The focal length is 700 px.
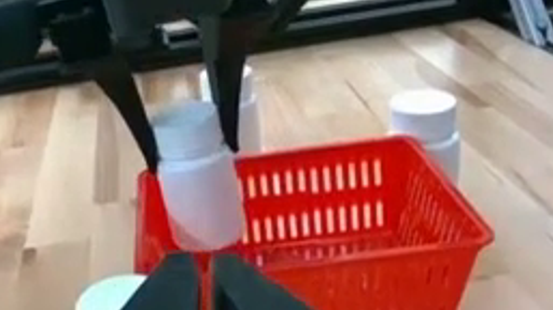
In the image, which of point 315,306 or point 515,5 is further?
point 515,5

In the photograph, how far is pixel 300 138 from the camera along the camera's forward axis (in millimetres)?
572

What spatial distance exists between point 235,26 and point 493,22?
1.774ft

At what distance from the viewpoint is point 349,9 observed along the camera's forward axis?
818 mm

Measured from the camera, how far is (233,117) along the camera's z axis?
0.360 meters

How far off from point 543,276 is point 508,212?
0.228 ft

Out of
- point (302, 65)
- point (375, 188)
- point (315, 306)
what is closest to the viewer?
point (315, 306)

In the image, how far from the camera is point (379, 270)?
32.5 cm

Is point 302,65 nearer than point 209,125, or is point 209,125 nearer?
point 209,125

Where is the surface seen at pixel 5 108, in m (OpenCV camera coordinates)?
(-0.284, -0.049, 0.694)

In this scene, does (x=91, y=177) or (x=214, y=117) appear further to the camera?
(x=91, y=177)

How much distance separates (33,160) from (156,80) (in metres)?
0.186

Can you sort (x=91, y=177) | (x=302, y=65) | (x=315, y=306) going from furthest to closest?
(x=302, y=65), (x=91, y=177), (x=315, y=306)

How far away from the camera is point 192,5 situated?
25.8 cm

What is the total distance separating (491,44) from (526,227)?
34.4cm

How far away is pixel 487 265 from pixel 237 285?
33.4cm

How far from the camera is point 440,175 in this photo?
0.366 m

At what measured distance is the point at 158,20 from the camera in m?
0.258

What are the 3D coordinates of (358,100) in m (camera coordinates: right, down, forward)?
(0.068, -0.048, 0.638)

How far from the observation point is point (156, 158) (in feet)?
1.188

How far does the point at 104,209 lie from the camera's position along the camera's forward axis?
48.9cm

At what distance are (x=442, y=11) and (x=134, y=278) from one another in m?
0.608

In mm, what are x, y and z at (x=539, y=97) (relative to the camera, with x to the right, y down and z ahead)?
(205, -46, 610)
